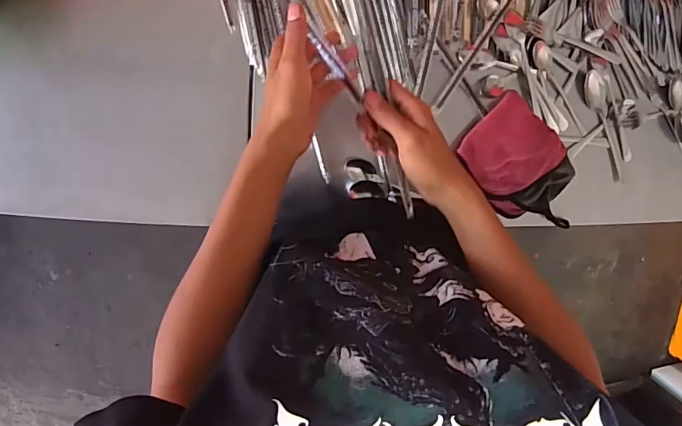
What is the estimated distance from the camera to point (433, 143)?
0.428 m

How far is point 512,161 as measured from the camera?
0.595 meters

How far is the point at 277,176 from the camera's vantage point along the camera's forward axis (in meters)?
0.414

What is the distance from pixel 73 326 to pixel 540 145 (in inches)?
59.60

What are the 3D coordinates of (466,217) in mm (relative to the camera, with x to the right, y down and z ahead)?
(115, 5, 440)

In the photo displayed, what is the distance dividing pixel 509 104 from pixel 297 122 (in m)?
0.310

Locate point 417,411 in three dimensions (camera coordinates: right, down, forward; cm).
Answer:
(4.0, 11.2, 25.7)

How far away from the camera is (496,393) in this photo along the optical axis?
10.79 inches

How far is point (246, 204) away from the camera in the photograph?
0.400 metres

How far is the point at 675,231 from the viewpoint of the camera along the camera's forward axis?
1637 millimetres

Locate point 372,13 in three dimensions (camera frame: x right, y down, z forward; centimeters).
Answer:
(3.6, -24.0, 55.6)

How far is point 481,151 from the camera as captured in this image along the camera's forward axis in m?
0.593

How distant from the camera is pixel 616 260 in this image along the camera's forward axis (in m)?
1.620

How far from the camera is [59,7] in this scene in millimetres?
556
